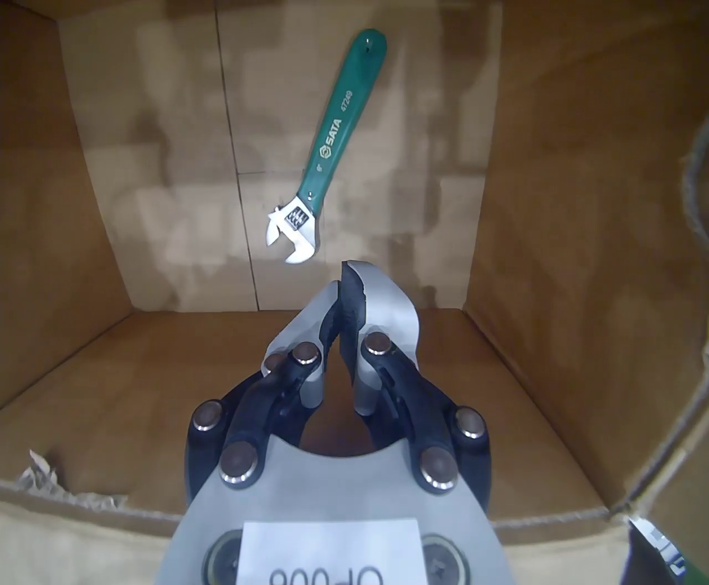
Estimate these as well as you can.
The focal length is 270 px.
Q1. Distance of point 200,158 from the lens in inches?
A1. The camera is 18 in from point 200,158.

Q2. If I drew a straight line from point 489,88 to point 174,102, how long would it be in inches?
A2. I'd say 21 in.

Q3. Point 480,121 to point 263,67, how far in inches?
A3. Around 14 in, point to point.

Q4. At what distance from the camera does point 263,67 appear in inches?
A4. Depth: 16 in.

